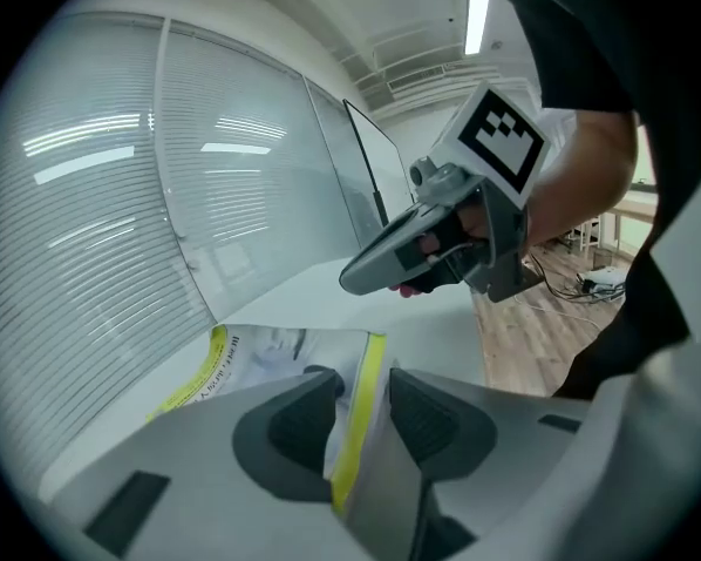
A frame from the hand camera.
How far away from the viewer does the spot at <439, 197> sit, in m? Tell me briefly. Looking through the camera, the spot at <439, 197> is about 0.113 m away.
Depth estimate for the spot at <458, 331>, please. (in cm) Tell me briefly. The spot at <458, 331> sits 17.0 cm from the camera.
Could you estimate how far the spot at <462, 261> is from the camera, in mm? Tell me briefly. From the lens, the spot at <462, 261> is about 142 mm away.
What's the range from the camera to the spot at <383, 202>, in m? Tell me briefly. The spot at <383, 202> lies at roughly 0.938 m from the camera.
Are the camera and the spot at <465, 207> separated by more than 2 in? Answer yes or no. Yes.
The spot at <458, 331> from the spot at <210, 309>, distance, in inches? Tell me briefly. Going straight from the spot at <458, 331> to the spot at <210, 309> covers 24.2 in.
